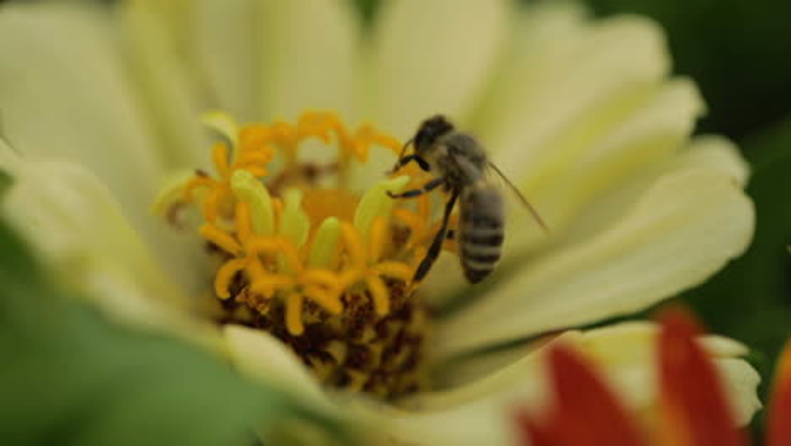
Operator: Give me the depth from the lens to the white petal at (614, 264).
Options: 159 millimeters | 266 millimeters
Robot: 159 millimeters
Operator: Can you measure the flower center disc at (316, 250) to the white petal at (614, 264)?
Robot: 22 millimeters
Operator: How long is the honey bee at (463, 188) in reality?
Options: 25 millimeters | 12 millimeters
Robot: 12 millimeters
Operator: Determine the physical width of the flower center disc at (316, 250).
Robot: 18 millimeters
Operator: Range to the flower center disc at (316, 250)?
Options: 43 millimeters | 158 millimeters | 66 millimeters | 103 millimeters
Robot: 158 millimeters
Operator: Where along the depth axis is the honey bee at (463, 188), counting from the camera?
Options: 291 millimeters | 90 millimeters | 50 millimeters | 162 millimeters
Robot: 162 millimeters
